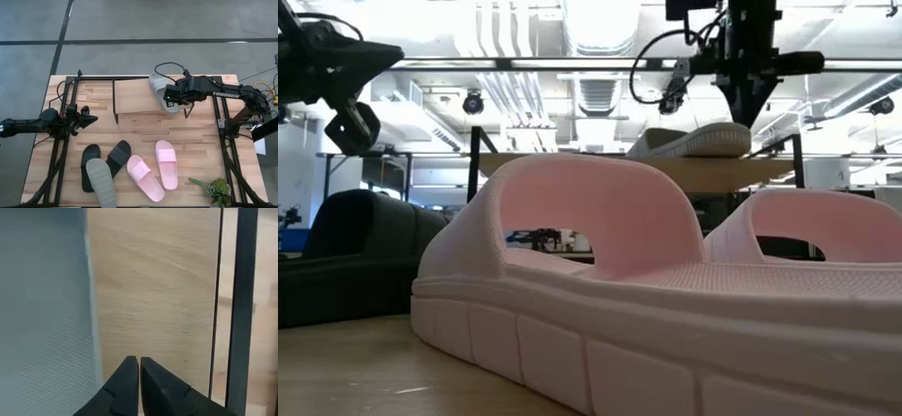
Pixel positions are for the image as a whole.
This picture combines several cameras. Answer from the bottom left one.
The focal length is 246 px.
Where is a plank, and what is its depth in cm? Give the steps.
Position in the image: (160, 266)
Edge pixels: (96, 293), (215, 293)
Apparent size = 215 - 96 = 119 px
True size ≈ 7.7 cm
Depth = focal length · true size / apparent size = 246 · 7.7 / 119 = 15.9 cm
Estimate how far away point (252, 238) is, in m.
0.125
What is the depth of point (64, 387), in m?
0.161
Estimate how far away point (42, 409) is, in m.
0.165
